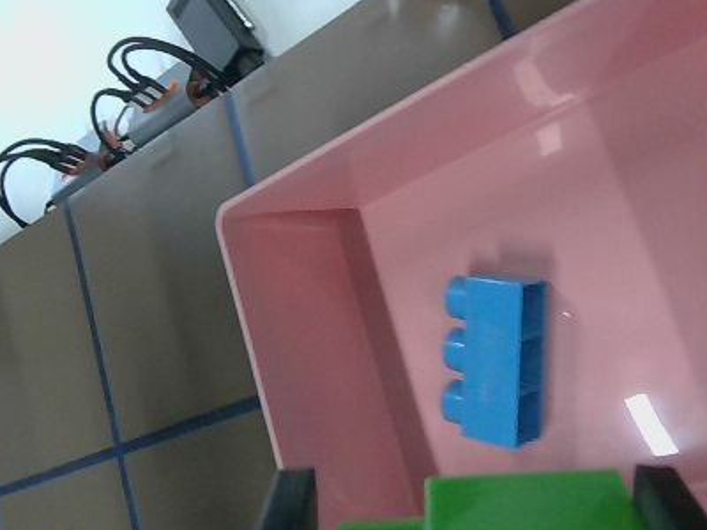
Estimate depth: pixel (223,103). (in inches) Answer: 25.5 in
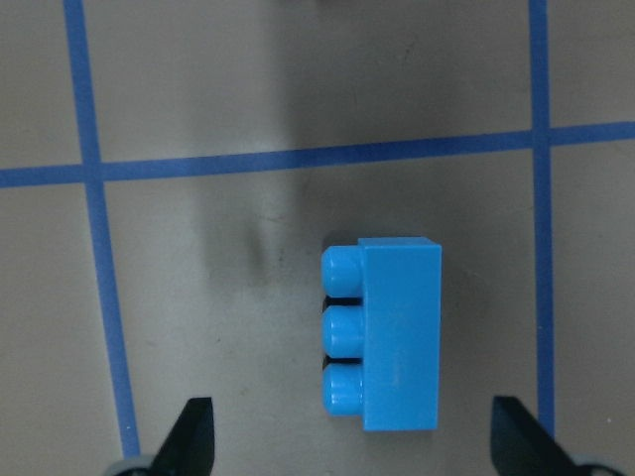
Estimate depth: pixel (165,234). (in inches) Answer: 9.6 in
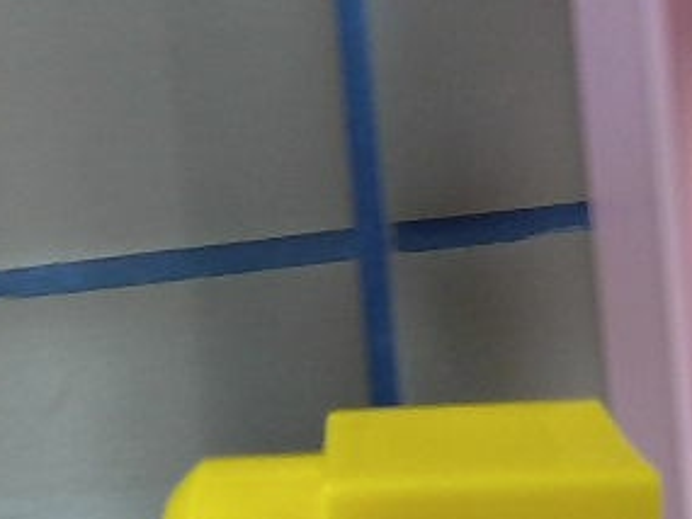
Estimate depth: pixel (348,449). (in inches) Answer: 5.6 in
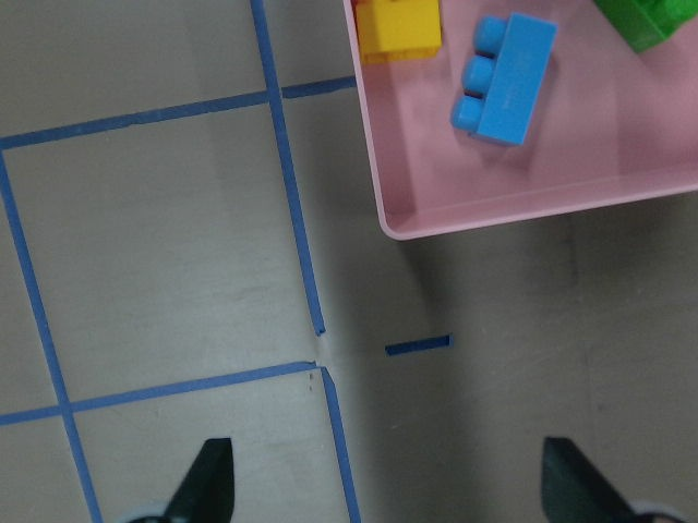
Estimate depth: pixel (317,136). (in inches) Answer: 17.1 in
